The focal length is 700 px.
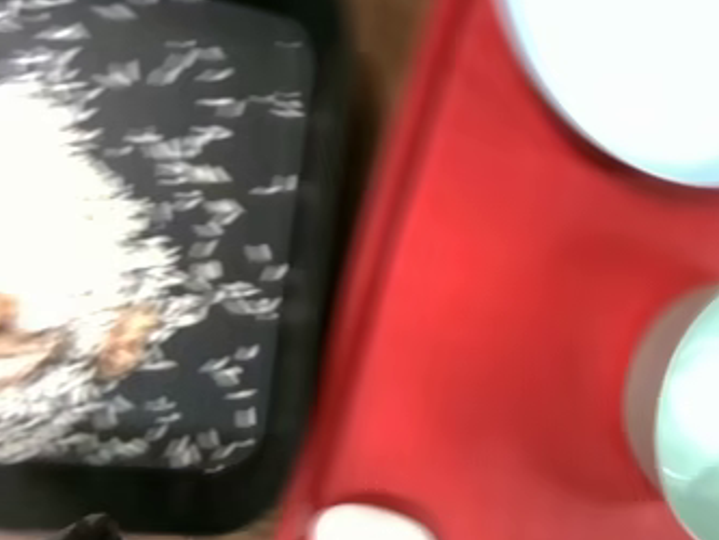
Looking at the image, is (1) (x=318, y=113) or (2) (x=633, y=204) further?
(2) (x=633, y=204)

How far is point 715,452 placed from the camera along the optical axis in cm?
28.9

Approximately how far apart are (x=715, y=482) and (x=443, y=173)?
180 millimetres

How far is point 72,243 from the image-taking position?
0.247 meters

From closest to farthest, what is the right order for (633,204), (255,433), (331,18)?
1. (331,18)
2. (255,433)
3. (633,204)

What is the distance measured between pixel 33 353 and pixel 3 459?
37 mm

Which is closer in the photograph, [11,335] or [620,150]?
[11,335]

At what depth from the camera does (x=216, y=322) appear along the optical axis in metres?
0.256

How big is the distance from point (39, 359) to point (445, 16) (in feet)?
0.598

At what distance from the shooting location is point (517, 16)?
261 millimetres

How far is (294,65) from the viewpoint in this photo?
26.0cm

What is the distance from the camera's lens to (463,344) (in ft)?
0.896

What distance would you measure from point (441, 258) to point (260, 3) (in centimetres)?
11.1

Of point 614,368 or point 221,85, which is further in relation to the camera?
point 614,368

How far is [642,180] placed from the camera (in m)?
0.285

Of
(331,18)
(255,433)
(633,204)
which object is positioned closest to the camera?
(331,18)

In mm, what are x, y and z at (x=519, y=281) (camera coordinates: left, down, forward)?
(-65, 5, 276)

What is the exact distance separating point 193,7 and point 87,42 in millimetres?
36

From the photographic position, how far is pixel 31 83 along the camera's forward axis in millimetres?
246

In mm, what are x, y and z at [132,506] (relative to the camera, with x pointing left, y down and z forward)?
(71, 75, 230)

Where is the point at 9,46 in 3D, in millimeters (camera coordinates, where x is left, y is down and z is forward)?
(111, -71, 245)

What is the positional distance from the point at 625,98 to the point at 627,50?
20 millimetres

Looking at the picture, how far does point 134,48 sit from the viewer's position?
0.825 ft
